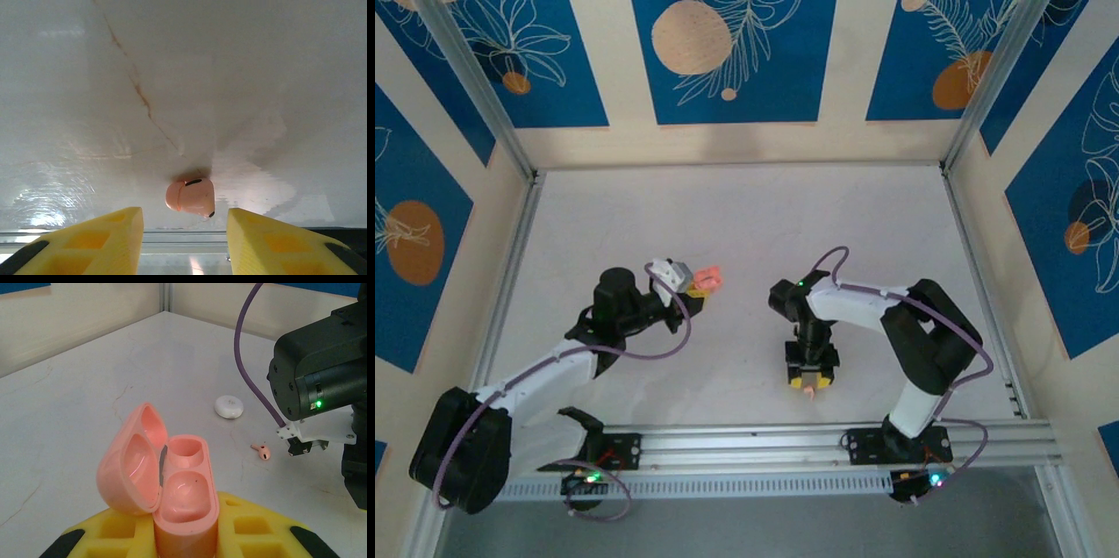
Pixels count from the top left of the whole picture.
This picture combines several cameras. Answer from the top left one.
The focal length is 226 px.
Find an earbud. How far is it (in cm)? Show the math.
Position in the image: (190, 197)
Edges: (165, 196), (214, 198)
Span in the image = sqrt((214 - 165)^2 + (198 - 196)^2) = 49 px
Physical span ≈ 2.2 cm
Depth = focal length * physical span / span in the image = 226 * 2.2 / 49 = 10.1 cm
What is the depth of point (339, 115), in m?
0.071
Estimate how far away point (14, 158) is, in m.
0.090
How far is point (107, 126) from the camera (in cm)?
7.5
